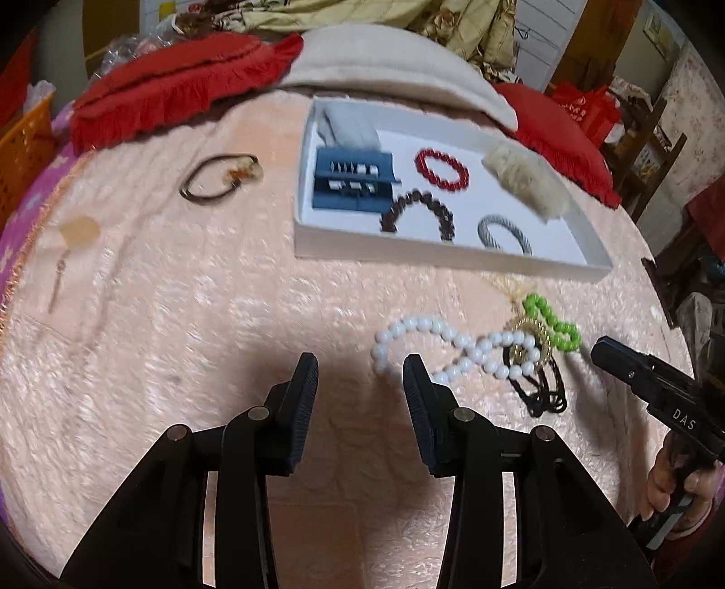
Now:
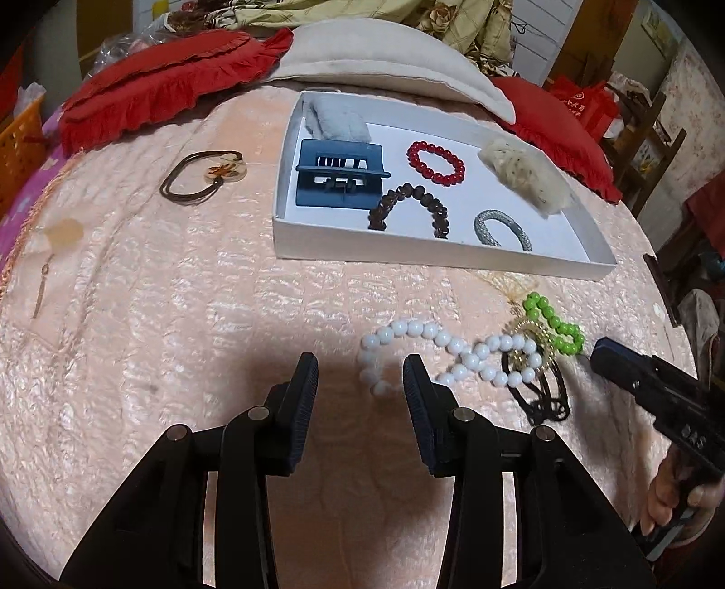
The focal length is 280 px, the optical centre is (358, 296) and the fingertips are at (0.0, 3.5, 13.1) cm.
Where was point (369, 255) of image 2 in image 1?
[381, 256]
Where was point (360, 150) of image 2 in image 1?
[372, 157]
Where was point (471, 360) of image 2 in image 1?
[475, 354]
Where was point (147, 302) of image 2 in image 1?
[170, 298]
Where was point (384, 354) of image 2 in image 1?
[396, 348]
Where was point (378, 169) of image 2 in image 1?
[389, 175]
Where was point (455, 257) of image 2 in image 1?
[460, 259]
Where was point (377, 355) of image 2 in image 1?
[389, 348]
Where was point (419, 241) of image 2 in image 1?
[427, 244]
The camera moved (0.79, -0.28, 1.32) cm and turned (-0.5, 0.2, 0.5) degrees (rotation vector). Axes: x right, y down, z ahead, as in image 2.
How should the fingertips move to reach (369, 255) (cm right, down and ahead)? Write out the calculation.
Same point in image 1: (381, 256)
Lens distortion: small
Without the rotation = (381, 256) rotated by (0.5, -0.2, -0.5) degrees = (380, 253)
Shift in x = 380 - 369 = 11 px
Pixels from centre = 380 - 358 = 22 px
Depth = (focal length * move right - pixels from centre * move ahead) / shift = (280 * 0.79 - 22 * 1.32) / 11 = (221.2 - 29.04) / 11 = 192.16 / 11 = 17.5 cm
Right of the camera = (x - centre x) * depth / focal length = (369 - 358) * 17.5 / 280 = 0.7 cm
Down from the camera = (y - centre y) * depth / focal length = (255 - 296) * 17.5 / 280 = -2.6 cm
From the fingertips = (right, down, depth) - fingertips = (0.7, -2.6, 17.5) - (0.0, 3.5, 13.1) = (0.7, -6.1, 4.4) cm
Would the fingertips close on that exact spot? no
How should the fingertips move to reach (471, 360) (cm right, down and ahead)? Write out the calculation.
Same point in image 1: (475, 354)
Lens distortion: small
Without the rotation = (475, 354) rotated by (0.5, -0.2, -0.5) degrees = (474, 350)
Shift in y = 350 - 360 = -10 px
Pixels from centre = 350 - 296 = 54 px
Depth = (focal length * move down - pixels from centre * move ahead) / shift = (280 * (-0.28) - 54 * 1.32) / (-10) = (-78.4 - 71.28) / (-10) = -149.68 / (-10) = 15.0 cm
Right of the camera ~ 6.6 cm
Down from the camera ~ 3.7 cm
From the fingertips = (right, down, depth) - fingertips = (6.6, 3.7, 15.0) - (0.0, 3.5, 13.1) = (6.6, 0.2, 1.9) cm
Would the fingertips close on that exact spot? no
